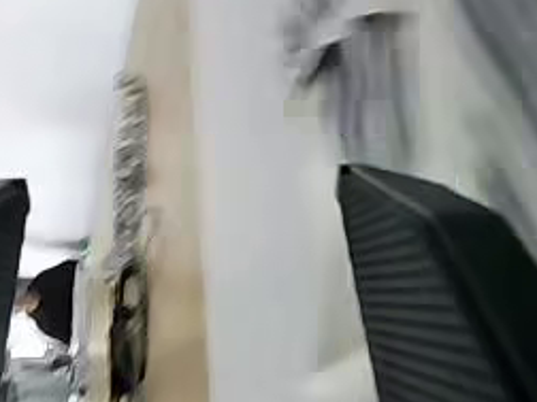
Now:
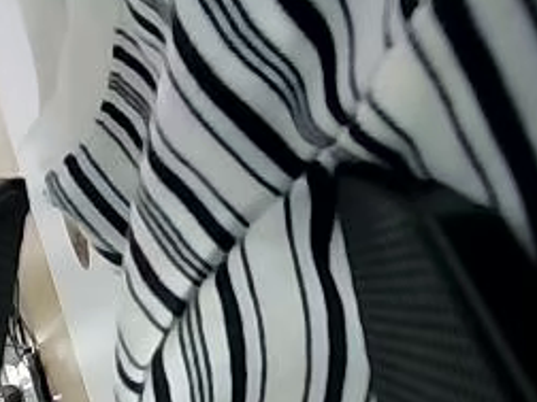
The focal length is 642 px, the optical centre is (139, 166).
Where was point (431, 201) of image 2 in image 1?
on the gripper
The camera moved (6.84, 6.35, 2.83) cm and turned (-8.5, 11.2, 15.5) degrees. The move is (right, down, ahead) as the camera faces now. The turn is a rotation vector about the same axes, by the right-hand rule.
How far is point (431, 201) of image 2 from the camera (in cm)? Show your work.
Match in image 1: it moves with the camera, so can't triangulate
Estimated depth: about 7.4 cm
